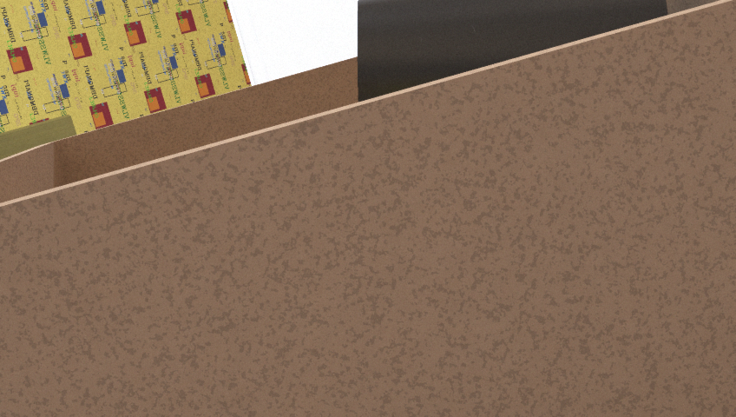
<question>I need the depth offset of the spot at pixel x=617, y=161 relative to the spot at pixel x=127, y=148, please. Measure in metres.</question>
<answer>About -0.363 metres</answer>
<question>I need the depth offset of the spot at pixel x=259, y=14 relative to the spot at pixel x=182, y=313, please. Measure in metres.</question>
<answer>About 2.078 metres</answer>
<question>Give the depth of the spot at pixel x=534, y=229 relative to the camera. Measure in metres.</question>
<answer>About 0.166 metres</answer>
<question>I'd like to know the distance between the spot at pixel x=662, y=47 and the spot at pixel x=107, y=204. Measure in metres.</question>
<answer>About 0.077 metres</answer>
